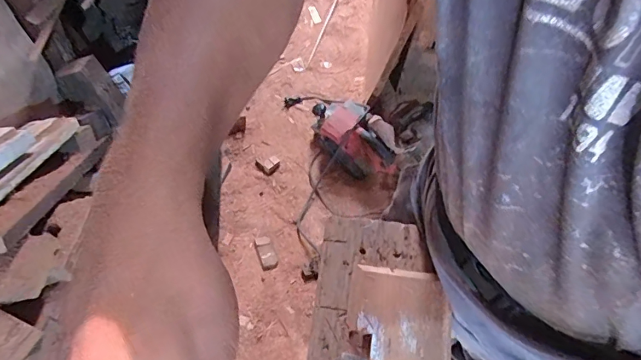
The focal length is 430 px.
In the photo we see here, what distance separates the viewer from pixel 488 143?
0.854 feet

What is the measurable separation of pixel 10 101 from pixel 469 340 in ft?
3.733

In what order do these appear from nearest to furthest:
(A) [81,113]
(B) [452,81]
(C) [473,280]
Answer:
1. (B) [452,81]
2. (C) [473,280]
3. (A) [81,113]

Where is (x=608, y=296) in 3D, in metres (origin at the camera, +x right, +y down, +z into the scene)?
(0.162, 0.066, 0.257)

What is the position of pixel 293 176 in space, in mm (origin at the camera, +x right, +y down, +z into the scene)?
(-100, -13, 1554)

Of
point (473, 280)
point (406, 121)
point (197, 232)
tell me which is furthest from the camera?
point (406, 121)

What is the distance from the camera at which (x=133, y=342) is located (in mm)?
162

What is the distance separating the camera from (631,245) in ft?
0.761

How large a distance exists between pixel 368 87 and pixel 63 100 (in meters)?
1.008

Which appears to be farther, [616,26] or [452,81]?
[452,81]

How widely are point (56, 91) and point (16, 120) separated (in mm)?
156

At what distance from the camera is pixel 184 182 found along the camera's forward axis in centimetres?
19.1

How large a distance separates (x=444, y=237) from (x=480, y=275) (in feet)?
0.155

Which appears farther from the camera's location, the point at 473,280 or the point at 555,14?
the point at 473,280

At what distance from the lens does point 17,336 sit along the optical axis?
0.762 m

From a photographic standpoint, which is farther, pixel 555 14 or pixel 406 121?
pixel 406 121

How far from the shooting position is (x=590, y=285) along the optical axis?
26.1 cm

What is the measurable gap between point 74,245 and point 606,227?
0.931 metres

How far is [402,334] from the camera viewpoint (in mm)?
427

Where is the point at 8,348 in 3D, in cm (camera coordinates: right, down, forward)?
(-55.3, 29.9, 74.4)

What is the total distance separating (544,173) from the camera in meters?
0.247

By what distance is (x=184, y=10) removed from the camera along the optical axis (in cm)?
24.5

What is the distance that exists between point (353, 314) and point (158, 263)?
12.02 inches
